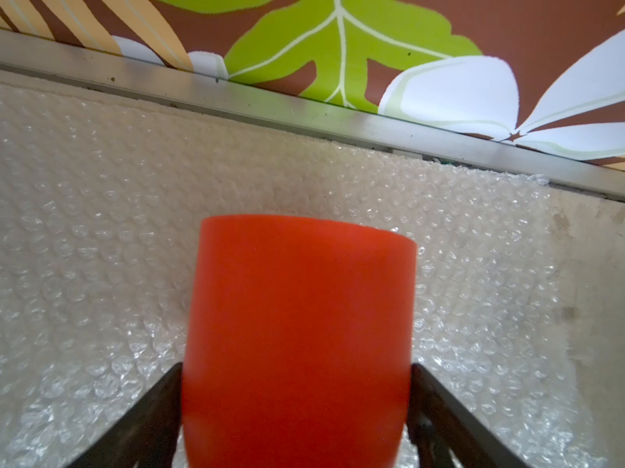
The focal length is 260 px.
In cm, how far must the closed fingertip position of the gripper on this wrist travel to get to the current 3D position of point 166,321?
7.4

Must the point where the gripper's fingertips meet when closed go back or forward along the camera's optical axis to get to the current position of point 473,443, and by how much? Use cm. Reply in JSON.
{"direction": "back", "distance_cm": 3.1}

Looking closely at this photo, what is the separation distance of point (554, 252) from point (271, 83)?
22.2 centimetres

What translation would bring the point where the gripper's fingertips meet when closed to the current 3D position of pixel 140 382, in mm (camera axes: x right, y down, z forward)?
(-76, 16, 24)

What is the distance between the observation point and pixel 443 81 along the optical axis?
0.171m

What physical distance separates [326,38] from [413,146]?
9.3 cm

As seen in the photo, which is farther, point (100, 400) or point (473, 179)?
point (473, 179)

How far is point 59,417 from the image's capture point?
0.363 feet

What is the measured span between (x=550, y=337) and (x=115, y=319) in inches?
9.94

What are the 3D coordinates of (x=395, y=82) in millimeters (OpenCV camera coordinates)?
(54, -93, 175)

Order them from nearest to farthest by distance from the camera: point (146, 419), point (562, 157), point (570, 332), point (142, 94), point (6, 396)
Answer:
point (146, 419), point (6, 396), point (142, 94), point (570, 332), point (562, 157)

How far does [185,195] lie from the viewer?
0.138 meters

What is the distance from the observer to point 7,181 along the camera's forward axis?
120 mm

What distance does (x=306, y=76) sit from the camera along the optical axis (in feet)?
0.570

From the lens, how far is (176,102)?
164mm

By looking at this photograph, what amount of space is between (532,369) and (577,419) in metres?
0.040

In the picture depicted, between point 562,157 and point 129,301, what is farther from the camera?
point 562,157

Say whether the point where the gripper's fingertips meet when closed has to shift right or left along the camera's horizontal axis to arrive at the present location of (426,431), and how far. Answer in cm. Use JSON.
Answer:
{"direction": "right", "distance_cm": 4.2}

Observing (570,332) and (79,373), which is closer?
(79,373)

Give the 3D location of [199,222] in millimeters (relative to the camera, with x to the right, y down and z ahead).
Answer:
(-61, -6, 138)

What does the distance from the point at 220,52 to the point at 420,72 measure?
0.408 ft

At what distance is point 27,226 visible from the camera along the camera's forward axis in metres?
0.119

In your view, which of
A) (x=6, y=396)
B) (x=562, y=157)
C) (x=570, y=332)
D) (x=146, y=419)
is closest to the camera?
(x=146, y=419)

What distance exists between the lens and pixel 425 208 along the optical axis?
0.172 m

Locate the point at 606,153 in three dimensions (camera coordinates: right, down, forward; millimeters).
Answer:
(243, -63, 231)

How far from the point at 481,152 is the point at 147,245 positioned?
238 mm

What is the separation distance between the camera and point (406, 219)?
0.167m
